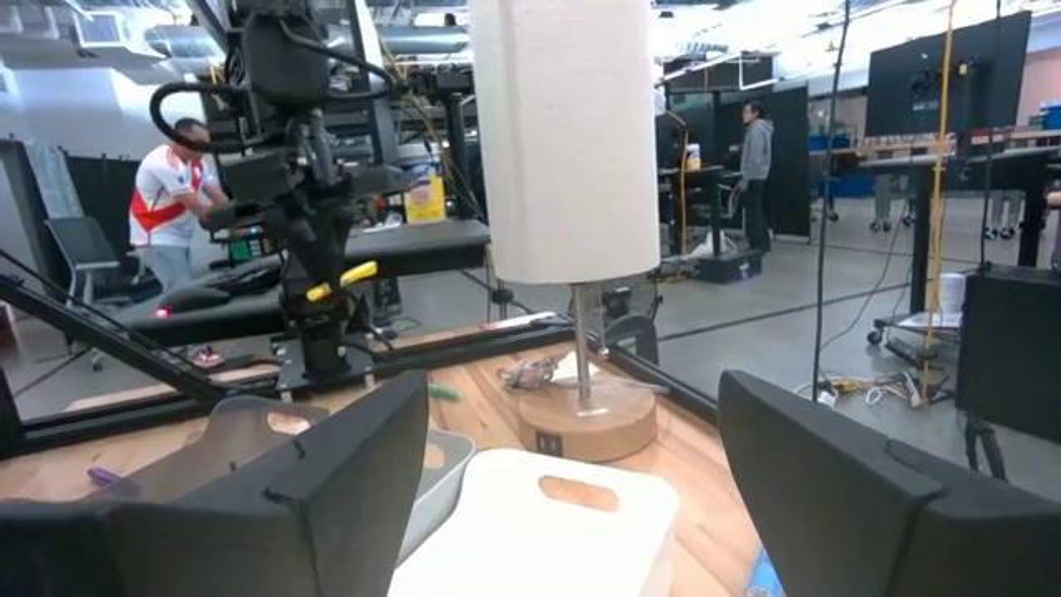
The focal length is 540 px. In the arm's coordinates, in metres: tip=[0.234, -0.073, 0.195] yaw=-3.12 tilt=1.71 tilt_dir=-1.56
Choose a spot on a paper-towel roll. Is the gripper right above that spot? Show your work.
Paper-towel roll: pixel (561, 52)
Where the gripper would land: below the image
Offset right in the image ≈ 0.026 m
Offset up in the image ≈ 0.317 m
Image right, in the arm's axes = (cos(yaw), sin(yaw)) = (cos(-3.12), sin(-3.12)) = (-1.000, -0.022)
Image up, in the arm's axes = (-sin(yaw), cos(yaw)) = (0.022, -1.000)
Move = offset right × image right + offset up × image up = 0.026 × (-1.000, -0.022) + 0.317 × (0.022, -1.000) = (-0.019, -0.318) m
Target = tip + move = (0.234, -0.073) + (-0.019, -0.318) = (0.215, -0.391) m
Length of the move = √((-0.019)² + (-0.318)²) = 0.319 m
Lined up (within 0.02 m)? 0.319 ≥ 0.02, so no
